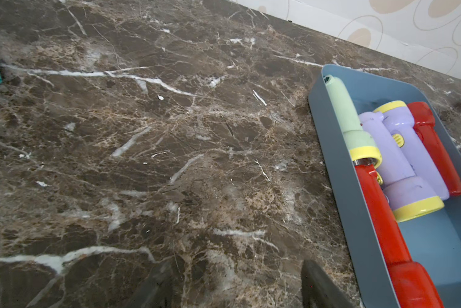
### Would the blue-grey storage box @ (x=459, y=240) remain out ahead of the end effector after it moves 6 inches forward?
No

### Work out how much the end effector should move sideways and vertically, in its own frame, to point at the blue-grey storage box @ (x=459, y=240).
Right by 27.1 centimetres, down by 11.1 centimetres

